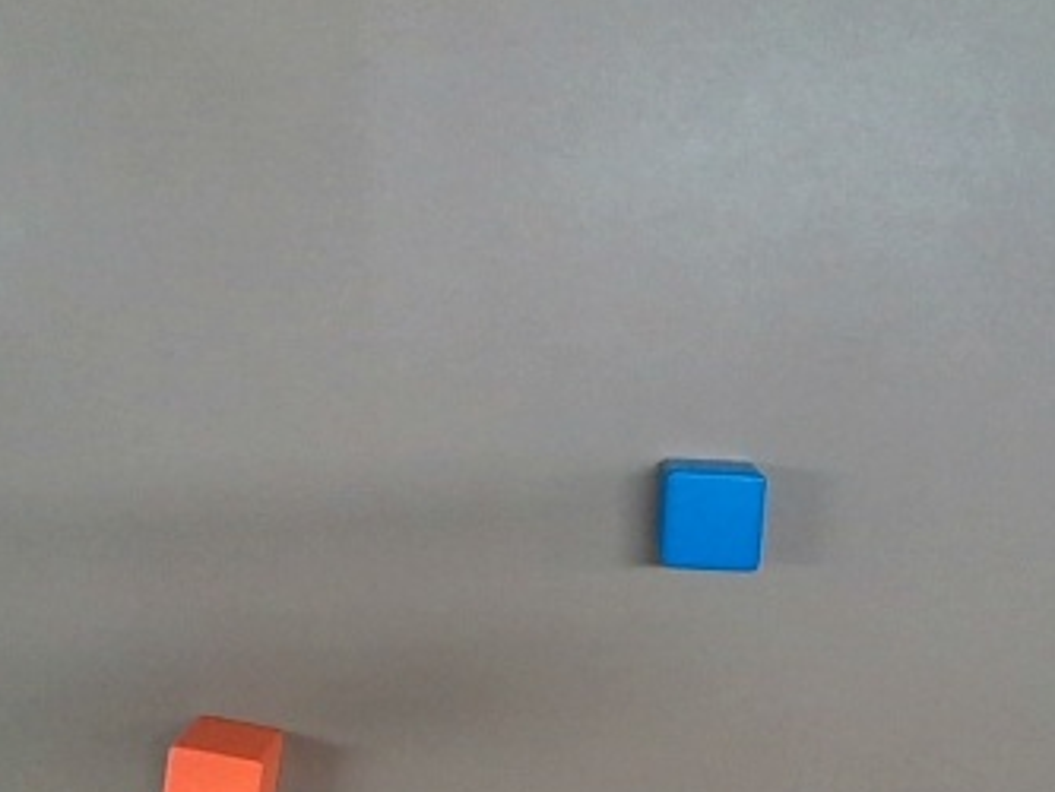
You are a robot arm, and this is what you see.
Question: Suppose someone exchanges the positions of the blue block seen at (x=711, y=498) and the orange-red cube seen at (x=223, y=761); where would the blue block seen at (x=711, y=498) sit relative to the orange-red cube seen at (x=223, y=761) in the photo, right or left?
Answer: left

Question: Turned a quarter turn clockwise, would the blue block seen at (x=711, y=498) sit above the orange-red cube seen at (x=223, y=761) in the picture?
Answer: no

